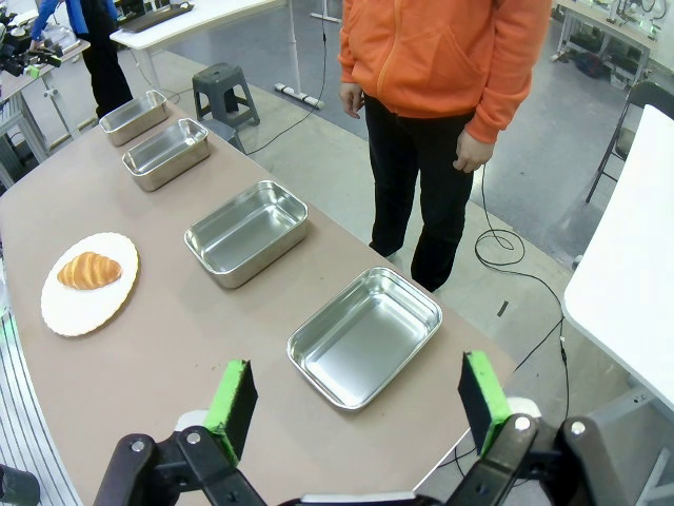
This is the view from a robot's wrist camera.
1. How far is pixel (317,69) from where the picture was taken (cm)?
286.5
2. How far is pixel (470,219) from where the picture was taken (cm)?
182.7
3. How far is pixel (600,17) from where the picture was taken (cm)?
268.9
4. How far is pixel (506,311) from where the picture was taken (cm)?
151.5
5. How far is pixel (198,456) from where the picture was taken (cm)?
8.8
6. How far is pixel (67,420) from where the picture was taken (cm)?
43.7
